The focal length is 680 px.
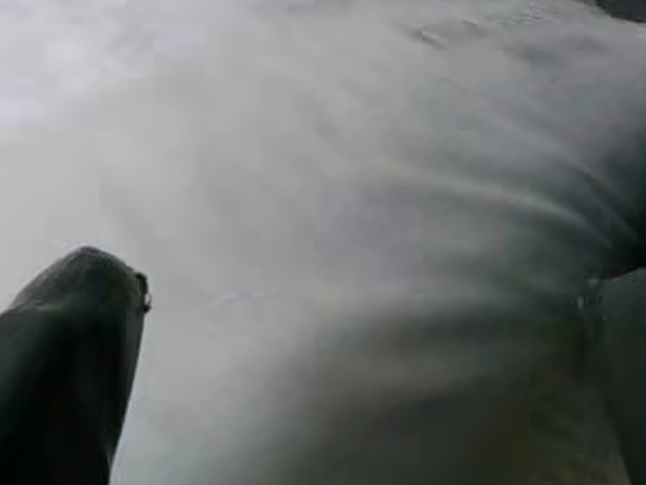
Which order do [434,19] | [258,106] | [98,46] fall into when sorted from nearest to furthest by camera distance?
[258,106] → [434,19] → [98,46]

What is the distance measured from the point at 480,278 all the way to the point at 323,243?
0.205ft

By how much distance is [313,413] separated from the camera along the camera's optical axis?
0.626ft

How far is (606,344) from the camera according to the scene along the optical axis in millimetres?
99

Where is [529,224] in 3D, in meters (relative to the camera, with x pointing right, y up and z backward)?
(0.085, 0.007, -0.287)

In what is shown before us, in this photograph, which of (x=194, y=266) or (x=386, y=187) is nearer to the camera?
(x=194, y=266)

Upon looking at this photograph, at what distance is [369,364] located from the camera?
0.689 feet

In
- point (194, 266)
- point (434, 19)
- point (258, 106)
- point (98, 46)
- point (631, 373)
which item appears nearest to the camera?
point (631, 373)

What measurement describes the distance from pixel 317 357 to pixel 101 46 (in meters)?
0.575

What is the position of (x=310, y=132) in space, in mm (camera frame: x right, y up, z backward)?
(-6, 48, -303)

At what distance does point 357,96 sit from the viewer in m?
0.325

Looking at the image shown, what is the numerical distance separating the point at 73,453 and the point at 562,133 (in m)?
0.293

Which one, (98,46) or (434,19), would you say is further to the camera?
(98,46)

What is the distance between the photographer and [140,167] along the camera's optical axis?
276 mm

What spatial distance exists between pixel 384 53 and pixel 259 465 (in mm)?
250

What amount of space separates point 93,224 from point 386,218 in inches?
4.19

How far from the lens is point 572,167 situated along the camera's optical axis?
31.7 cm

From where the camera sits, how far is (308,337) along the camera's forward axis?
206mm

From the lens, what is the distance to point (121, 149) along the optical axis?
0.287 meters

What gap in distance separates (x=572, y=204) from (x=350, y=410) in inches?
6.52

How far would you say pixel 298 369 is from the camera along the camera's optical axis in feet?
0.647

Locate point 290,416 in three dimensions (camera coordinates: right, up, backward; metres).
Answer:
(-0.009, -0.048, -0.188)

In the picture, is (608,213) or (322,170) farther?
(608,213)
